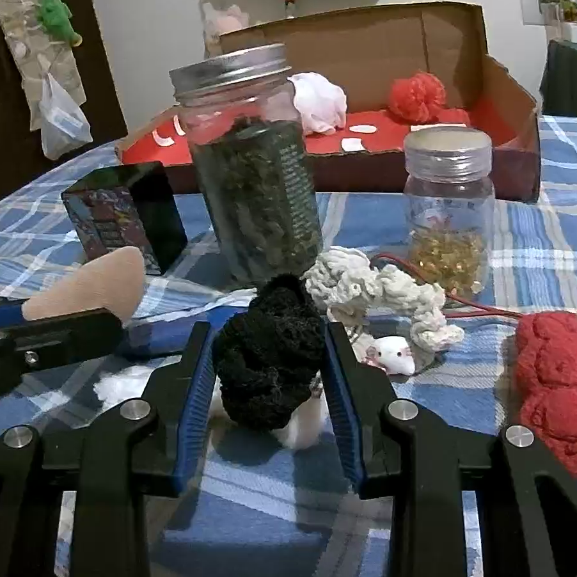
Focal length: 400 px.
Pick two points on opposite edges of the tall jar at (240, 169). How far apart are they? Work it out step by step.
Actual size ~ 5.2 cm
Edge pixels: (197, 179), (305, 155)
Size in pixels = sqrt((305 - 197)**2 + (179 - 155)**2) = 111 px
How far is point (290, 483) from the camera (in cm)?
11.6
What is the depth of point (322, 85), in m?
0.417
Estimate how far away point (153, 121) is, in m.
0.401
